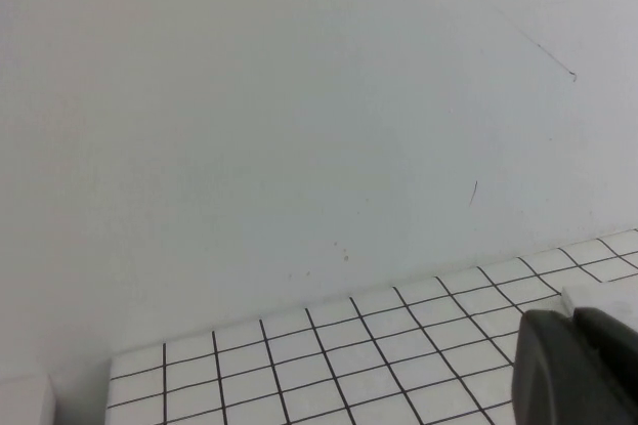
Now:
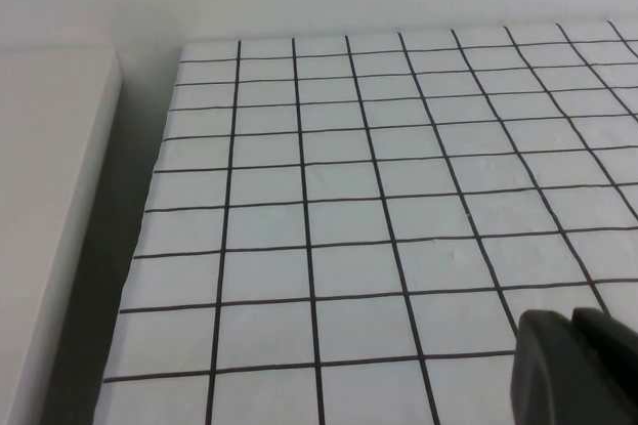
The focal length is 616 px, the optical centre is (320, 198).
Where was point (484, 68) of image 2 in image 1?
[383, 334]
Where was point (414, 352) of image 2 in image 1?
out of view
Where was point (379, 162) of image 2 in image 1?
out of view
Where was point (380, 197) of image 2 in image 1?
out of view
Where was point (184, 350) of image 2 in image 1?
out of view
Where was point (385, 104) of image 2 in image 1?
[302, 390]
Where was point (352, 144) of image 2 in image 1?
out of view
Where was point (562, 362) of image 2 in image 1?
on the gripper
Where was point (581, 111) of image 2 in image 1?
[468, 367]
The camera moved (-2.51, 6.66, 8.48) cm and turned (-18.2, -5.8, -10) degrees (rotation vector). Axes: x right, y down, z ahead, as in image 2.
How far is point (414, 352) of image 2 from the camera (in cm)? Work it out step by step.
In image 1: out of view, so can't triangulate
Depth ≈ 31.1 cm
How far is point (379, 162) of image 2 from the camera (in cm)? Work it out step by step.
In image 1: out of view, so can't triangulate
Depth ≈ 44.1 cm
